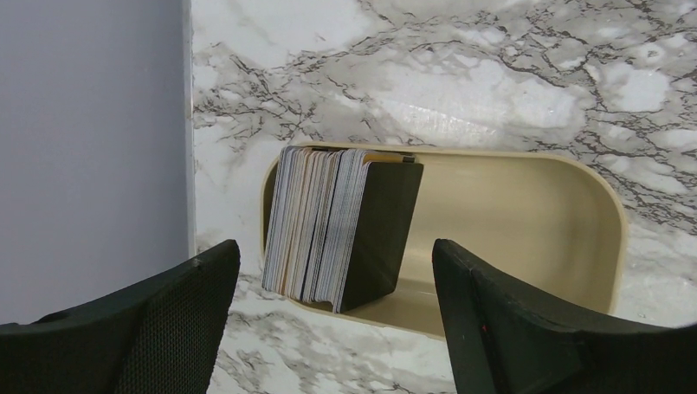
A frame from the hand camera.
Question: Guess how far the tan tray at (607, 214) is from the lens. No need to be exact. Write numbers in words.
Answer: seventeen centimetres

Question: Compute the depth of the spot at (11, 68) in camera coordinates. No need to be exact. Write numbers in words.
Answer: twenty-two centimetres

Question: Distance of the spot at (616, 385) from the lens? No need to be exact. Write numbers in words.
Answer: five centimetres

